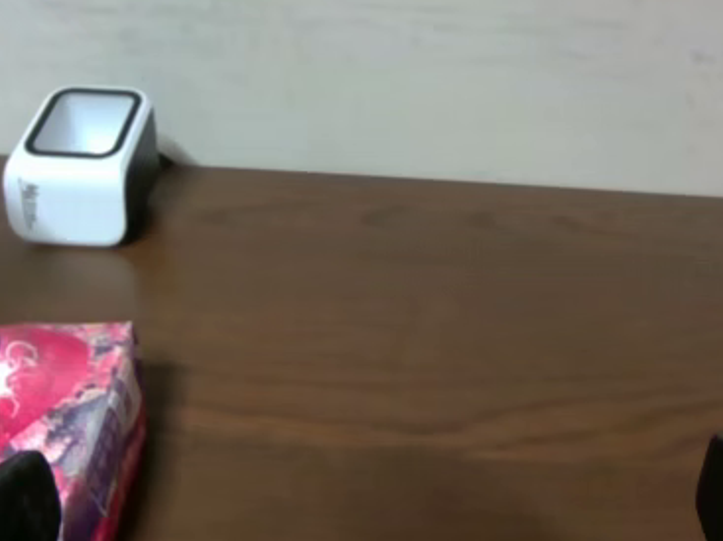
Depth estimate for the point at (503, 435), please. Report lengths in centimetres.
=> The estimated depth of the point at (503, 435) from the camera is 32.7 centimetres.
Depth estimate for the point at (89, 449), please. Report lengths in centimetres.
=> The estimated depth of the point at (89, 449) from the camera is 23.8 centimetres.
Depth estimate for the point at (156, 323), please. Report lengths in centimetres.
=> The estimated depth of the point at (156, 323) from the camera is 39.6 centimetres.
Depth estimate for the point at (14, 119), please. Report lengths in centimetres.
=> The estimated depth of the point at (14, 119) from the camera is 59.5 centimetres.
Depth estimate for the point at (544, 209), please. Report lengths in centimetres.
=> The estimated depth of the point at (544, 209) from the camera is 55.8 centimetres.
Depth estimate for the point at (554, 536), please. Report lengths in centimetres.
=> The estimated depth of the point at (554, 536) from the camera is 27.8 centimetres.
